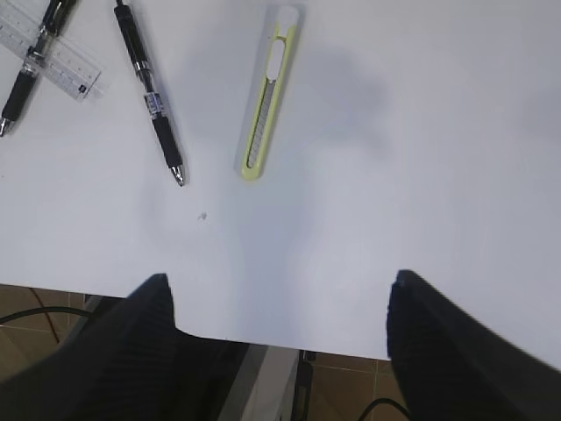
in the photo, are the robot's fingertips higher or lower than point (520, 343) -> In the photo, the robot's fingertips appear higher than point (520, 343).
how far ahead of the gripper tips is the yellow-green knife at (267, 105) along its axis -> The along-axis distance from the fingertips to the yellow-green knife at (267, 105) works out to 21.4 centimeters.
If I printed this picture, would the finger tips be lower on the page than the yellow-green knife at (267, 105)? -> Yes.
